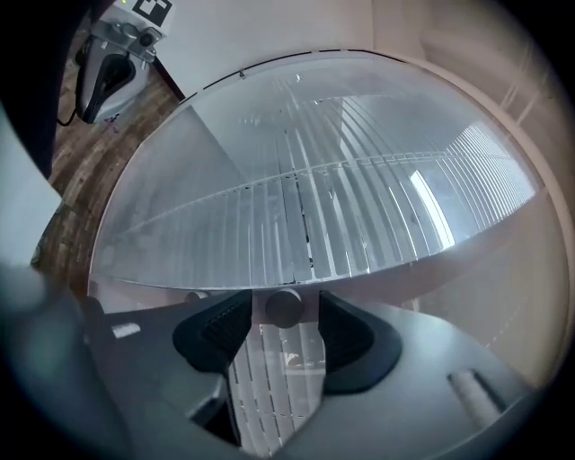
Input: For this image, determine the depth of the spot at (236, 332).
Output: 7 cm
